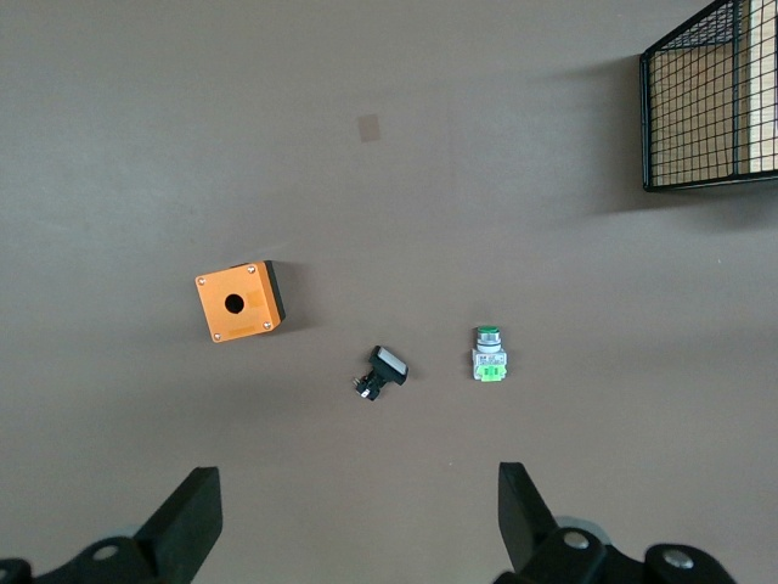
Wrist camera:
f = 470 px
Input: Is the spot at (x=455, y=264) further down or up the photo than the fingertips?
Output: In the photo, the spot at (x=455, y=264) appears further up.
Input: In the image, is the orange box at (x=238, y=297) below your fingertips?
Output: No.
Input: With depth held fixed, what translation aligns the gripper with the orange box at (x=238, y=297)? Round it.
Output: Go 16cm left and 3cm up.
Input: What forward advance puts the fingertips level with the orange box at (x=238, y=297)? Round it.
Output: 36cm in the pointing direction.
